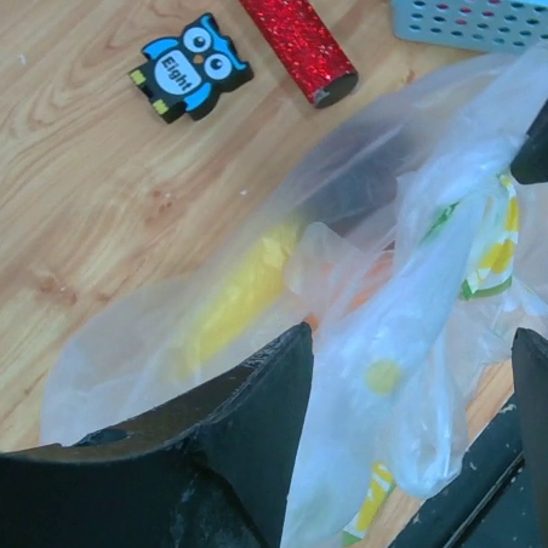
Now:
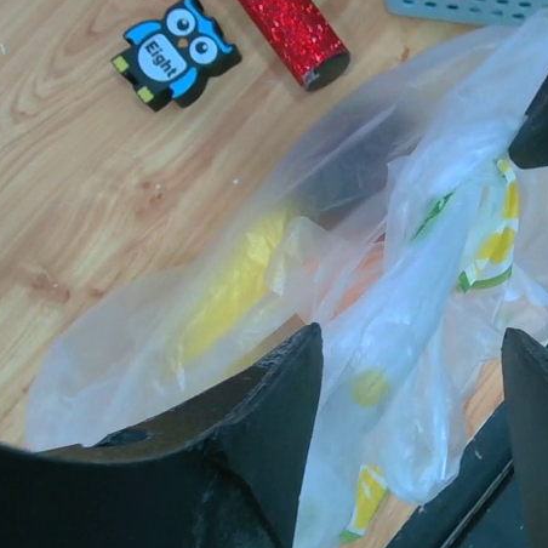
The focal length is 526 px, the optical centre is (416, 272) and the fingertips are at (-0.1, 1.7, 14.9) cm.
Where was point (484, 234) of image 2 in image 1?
[486, 244]
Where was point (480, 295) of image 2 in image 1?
[482, 302]
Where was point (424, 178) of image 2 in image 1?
[432, 189]
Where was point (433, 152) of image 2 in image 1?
[441, 165]
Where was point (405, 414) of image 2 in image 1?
[413, 410]
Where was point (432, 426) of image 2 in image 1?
[436, 424]
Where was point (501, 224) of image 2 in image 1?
[502, 236]
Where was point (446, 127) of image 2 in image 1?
[453, 144]
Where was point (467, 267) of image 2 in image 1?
[470, 275]
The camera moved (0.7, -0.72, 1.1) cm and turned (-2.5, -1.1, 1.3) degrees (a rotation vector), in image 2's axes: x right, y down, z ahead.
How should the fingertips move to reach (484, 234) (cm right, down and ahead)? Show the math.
In image 1: (486, 244)
Lens distortion: small
With the camera's turn undone = (486, 244) rotated by (2.5, 1.1, -1.3) degrees = (496, 219)
Shift in y = 219 - 234 = -15 px
Pixels from centre = 219 - 272 = -53 px
Depth = (focal length * move down - pixels from centre * move ahead) / shift = (526 * (-0.72) - (-53) * 1.1) / (-15) = (-378.72 - (-58.3)) / (-15) = -320.42 / (-15) = 21.4 cm
Right of the camera = (x - centre x) * depth / focal length = (484 - 416) * 21.4 / 526 = 2.8 cm
Down from the camera = (y - centre y) * depth / focal length = (234 - 272) * 21.4 / 526 = -1.5 cm
Offset = (right, down, depth) - fingertips = (2.8, -1.5, 21.4) - (-0.1, 1.7, 14.9) = (2.9, -3.2, 6.5) cm
Between the fingers? no
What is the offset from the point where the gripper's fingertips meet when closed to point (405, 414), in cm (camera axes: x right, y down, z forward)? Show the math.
In image 1: (413, 410)
Lens distortion: small
With the camera's turn undone = (413, 410) rotated by (2.5, 1.1, -1.3) degrees = (426, 386)
Shift in y = 386 - 414 = -28 px
Pixels from centre = 386 - 272 = 114 px
Depth = (focal length * move down - pixels from centre * move ahead) / shift = (526 * (-0.72) - 114 * 1.1) / (-28) = (-378.72 - 125.4) / (-28) = -504.12 / (-28) = 18.0 cm
Right of the camera = (x - centre x) * depth / focal length = (405 - 416) * 18.0 / 526 = -0.4 cm
Down from the camera = (y - centre y) * depth / focal length = (414 - 272) * 18.0 / 526 = 4.9 cm
Offset = (right, down, depth) - fingertips = (-0.4, 4.9, 18.0) - (-0.1, 1.7, 14.9) = (-0.3, 3.2, 3.1) cm
Between the fingers? no
